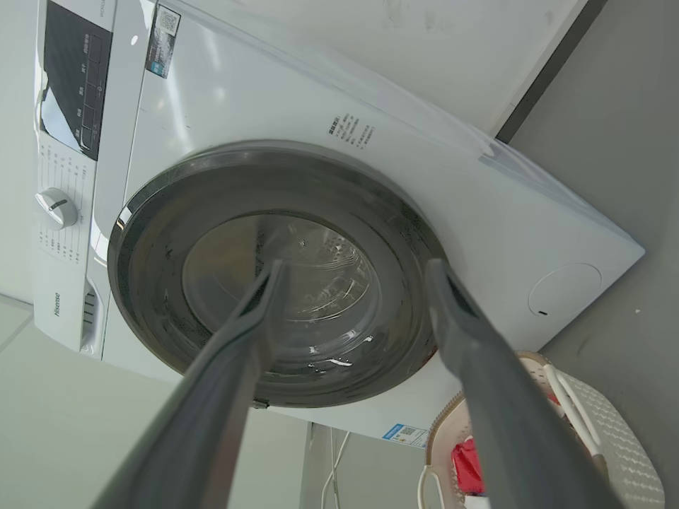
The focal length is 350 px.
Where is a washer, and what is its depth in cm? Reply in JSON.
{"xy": [239, 154], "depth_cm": 37.1}
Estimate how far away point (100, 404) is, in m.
1.052
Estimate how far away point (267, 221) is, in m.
0.478
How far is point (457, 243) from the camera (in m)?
0.486
